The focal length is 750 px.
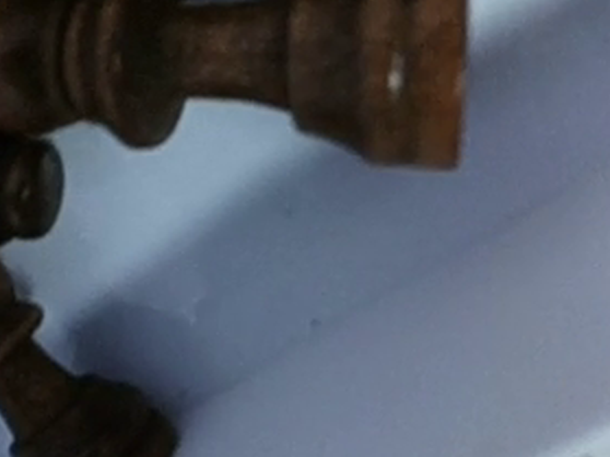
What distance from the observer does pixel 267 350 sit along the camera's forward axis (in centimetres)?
7.0

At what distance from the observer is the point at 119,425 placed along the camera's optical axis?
0.07m

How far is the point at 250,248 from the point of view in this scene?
0.07 m

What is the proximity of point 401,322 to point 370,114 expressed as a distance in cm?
2.0

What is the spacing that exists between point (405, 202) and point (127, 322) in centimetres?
2.9

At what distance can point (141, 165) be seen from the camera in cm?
6.6

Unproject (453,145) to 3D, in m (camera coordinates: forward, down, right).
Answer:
(0.050, -0.006, 0.010)

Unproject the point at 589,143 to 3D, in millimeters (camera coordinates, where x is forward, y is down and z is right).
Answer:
(59, -7, 23)

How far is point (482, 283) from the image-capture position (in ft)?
0.19

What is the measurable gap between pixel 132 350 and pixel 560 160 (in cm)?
4.4

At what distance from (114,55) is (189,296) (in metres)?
0.03

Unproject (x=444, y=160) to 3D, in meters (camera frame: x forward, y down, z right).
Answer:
(0.051, -0.005, 0.010)

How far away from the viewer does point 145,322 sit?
71 mm

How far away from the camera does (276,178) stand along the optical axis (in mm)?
64

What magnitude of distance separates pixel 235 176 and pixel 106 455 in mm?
28

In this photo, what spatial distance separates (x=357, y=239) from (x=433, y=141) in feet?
0.06

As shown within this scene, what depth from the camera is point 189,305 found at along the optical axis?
0.07m

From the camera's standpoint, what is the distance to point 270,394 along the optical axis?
6.7 centimetres
